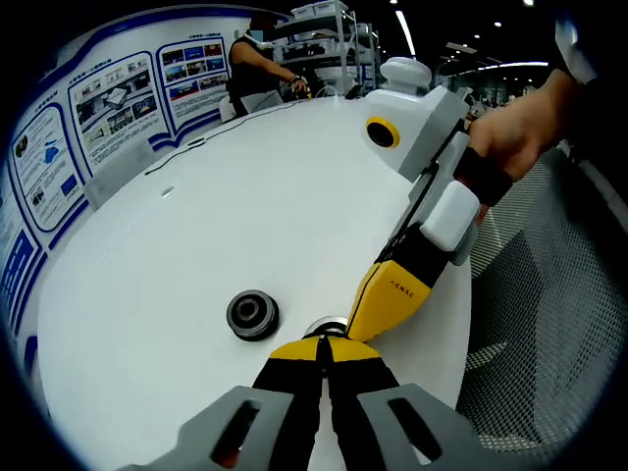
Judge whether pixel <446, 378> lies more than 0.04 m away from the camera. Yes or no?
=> yes
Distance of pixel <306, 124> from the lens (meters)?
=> 0.65 m
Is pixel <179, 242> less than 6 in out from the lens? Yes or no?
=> no
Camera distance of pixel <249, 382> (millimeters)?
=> 128 mm
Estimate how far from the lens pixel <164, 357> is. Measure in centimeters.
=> 14 cm
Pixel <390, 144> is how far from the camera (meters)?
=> 0.14 m
